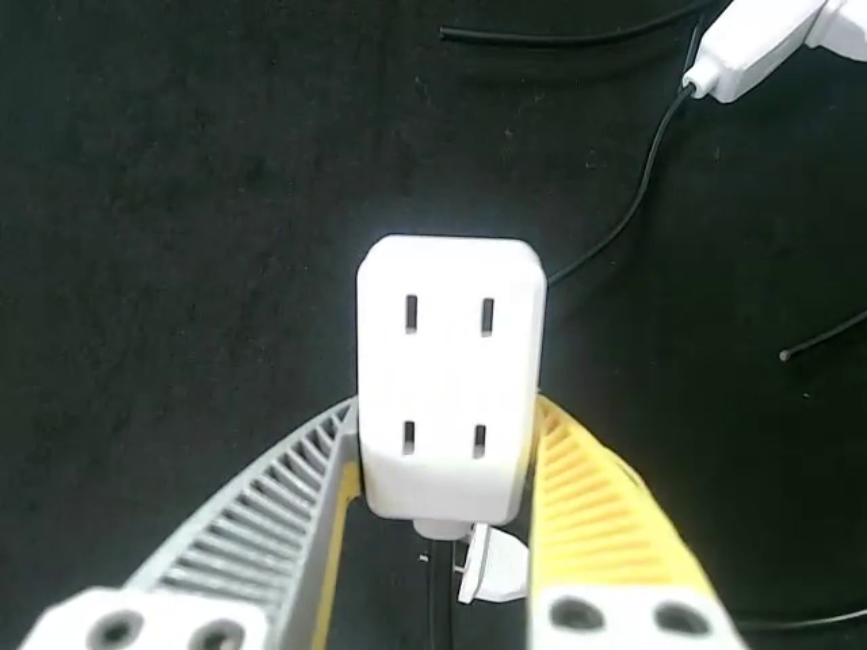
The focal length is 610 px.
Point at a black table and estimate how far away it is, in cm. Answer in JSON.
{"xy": [176, 176], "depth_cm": 26.0}
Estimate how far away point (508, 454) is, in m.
0.111
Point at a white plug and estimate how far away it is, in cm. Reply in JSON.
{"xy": [760, 39], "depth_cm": 19.6}
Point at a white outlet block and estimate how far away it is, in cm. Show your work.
Pixel: (453, 366)
Endpoints: (358, 385), (537, 391)
Size in the image = √((537 − 358)² + (391 − 385)²) = 179 px
Actual size ≈ 3.2 cm
Distance from the camera = focal length × actual size ÷ size in the image = 610 × 3.2 ÷ 179 = 10.9 cm
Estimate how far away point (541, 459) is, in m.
0.108
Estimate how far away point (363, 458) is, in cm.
11.5
